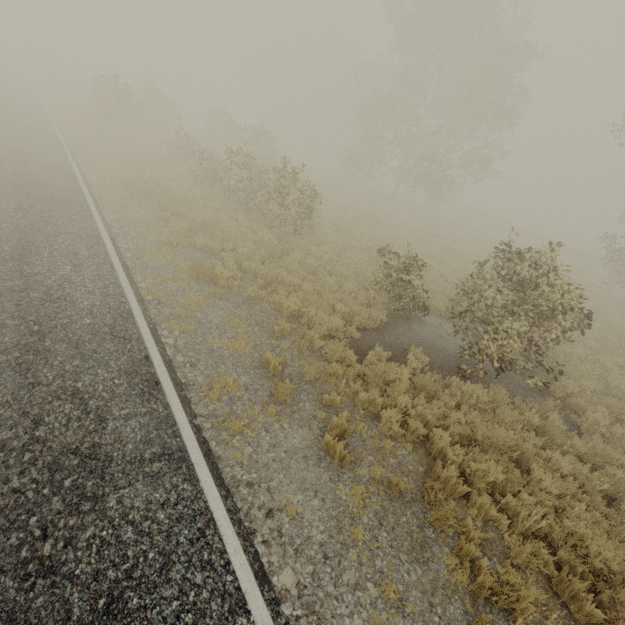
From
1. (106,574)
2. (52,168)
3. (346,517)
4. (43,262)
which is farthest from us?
(52,168)

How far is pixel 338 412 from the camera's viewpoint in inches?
245

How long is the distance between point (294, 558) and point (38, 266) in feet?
26.2

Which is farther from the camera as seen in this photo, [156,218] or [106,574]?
[156,218]

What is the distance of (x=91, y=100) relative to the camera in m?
28.5

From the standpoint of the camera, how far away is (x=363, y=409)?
6.50 metres

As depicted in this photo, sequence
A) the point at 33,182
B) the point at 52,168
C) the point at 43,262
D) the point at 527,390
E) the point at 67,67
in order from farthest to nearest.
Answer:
the point at 67,67, the point at 52,168, the point at 33,182, the point at 527,390, the point at 43,262

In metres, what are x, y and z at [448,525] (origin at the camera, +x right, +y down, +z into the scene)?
(2.13, 3.33, 4.88)

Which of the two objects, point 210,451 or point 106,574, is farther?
point 210,451

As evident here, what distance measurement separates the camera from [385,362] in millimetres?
7781

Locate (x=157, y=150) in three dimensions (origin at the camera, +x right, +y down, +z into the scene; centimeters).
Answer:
(-1015, -1059, 2048)

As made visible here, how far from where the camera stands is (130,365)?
219 inches

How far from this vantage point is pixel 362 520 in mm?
4590

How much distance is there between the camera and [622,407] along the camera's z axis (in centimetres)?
845

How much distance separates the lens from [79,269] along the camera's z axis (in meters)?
7.53

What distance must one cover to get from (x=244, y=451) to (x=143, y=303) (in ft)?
14.6

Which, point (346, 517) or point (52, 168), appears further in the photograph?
point (52, 168)

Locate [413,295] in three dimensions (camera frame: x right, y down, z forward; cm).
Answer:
(326, -55, 1007)
